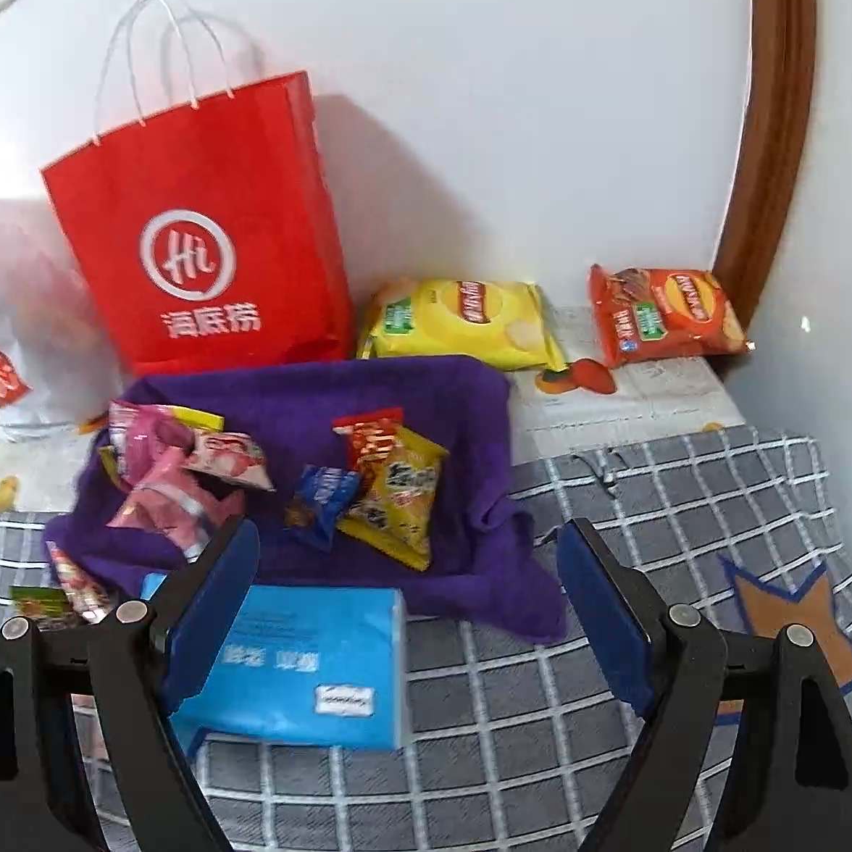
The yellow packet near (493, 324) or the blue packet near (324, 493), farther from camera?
the yellow packet
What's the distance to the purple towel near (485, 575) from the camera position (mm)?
239 mm
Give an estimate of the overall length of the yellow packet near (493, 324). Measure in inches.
6.6 in
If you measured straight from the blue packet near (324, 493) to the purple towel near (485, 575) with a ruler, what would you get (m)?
0.124 m
